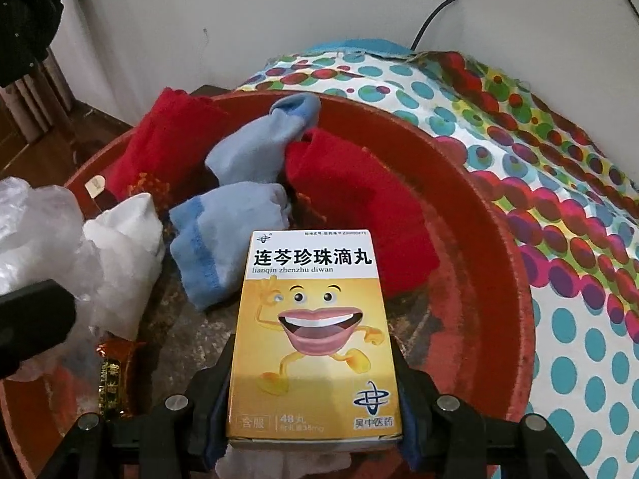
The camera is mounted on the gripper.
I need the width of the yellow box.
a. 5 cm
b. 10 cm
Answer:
a. 5 cm
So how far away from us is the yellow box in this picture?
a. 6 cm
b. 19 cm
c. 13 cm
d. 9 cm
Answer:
d. 9 cm
